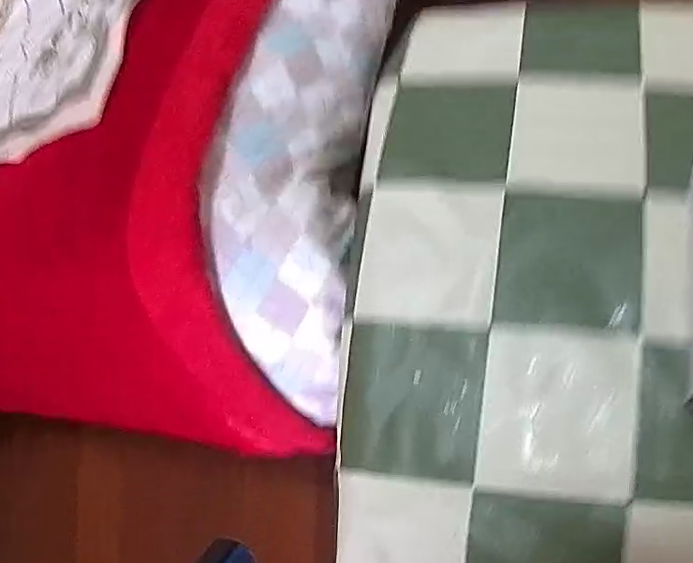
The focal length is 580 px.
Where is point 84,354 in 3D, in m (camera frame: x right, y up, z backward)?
(-0.207, -0.048, -0.414)

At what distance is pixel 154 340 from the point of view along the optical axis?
14.29 inches

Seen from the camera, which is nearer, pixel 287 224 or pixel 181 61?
pixel 287 224

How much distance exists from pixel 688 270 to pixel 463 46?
0.206m

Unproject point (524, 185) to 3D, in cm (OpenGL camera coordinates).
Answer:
(9.5, 5.5, -30.2)

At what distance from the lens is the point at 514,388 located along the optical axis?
266 mm

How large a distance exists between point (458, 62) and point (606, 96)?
9.8 centimetres

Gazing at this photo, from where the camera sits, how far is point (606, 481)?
23.3 centimetres

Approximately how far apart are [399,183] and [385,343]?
0.312 ft

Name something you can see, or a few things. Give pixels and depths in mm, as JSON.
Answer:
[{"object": "red quilt", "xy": [88, 254], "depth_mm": 344}]

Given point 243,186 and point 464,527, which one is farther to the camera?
point 243,186

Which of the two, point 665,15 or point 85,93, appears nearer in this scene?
point 665,15

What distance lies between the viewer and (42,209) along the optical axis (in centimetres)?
36.9

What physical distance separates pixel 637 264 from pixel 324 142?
0.707ft

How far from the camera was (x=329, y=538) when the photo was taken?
732mm

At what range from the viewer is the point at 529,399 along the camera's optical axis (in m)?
0.261

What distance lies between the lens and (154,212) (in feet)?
1.079

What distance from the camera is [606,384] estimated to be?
0.249 m
